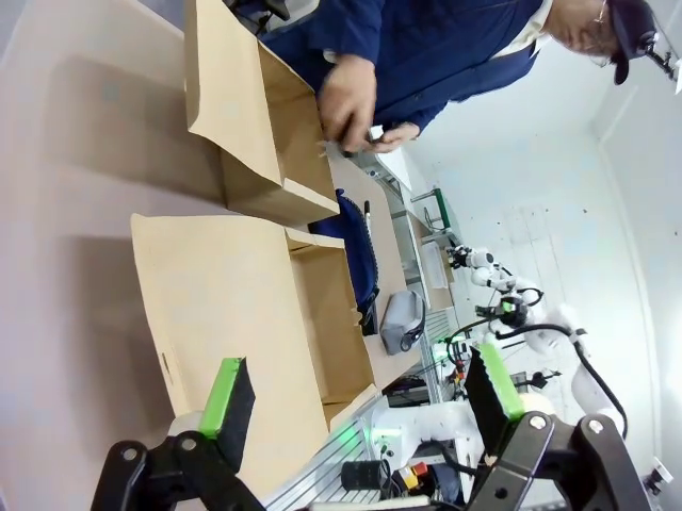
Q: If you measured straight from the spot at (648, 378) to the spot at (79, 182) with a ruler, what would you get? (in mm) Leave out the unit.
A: 4228
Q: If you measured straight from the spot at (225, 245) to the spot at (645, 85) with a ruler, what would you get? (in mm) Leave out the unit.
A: 3758
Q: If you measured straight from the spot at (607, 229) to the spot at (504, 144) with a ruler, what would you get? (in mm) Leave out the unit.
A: 1390
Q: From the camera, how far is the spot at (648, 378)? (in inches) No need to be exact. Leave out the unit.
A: 109
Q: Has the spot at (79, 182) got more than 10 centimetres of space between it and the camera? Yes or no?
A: Yes.
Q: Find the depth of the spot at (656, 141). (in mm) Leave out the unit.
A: 2435
